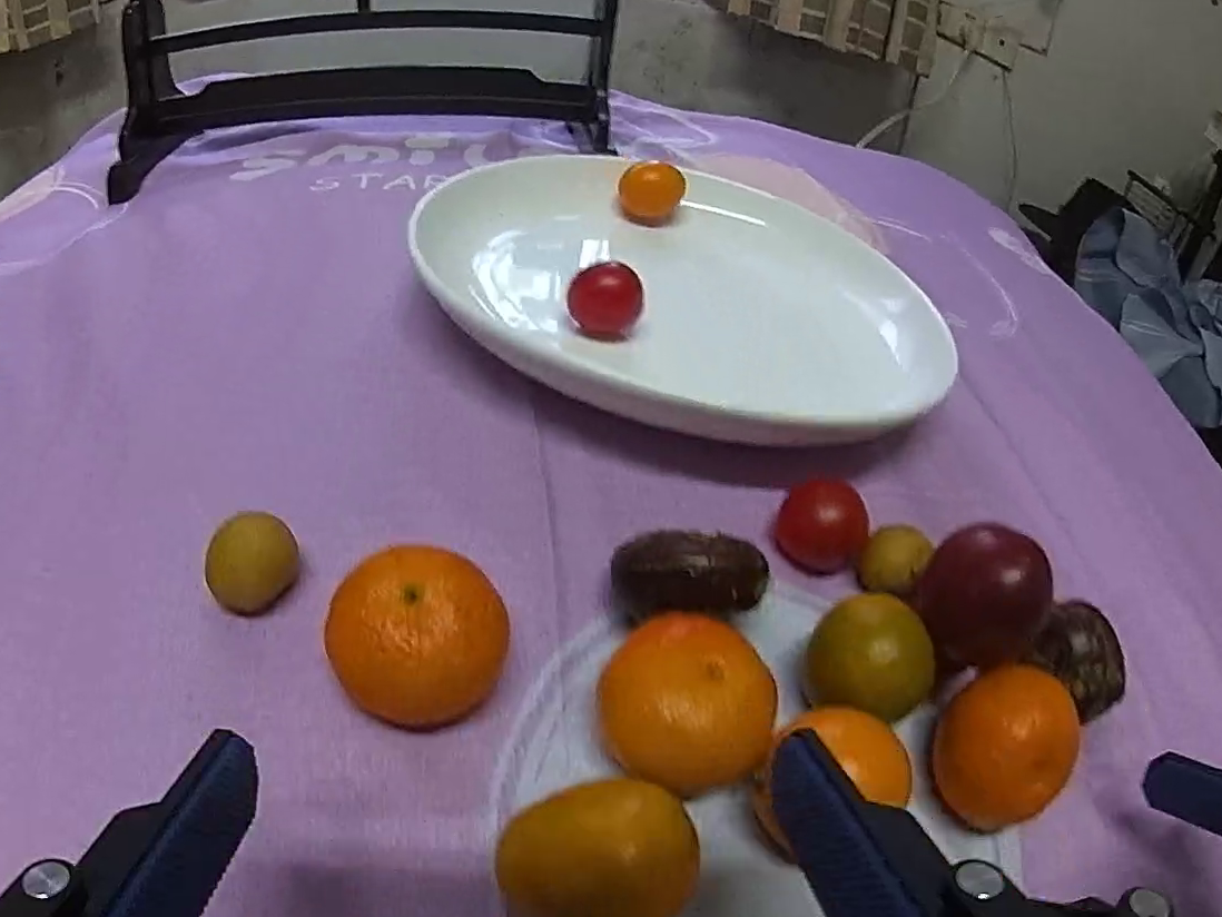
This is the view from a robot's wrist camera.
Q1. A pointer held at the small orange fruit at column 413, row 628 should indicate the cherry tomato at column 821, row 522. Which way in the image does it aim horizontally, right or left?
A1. Right

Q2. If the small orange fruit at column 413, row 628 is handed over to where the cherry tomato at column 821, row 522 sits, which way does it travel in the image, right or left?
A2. Right

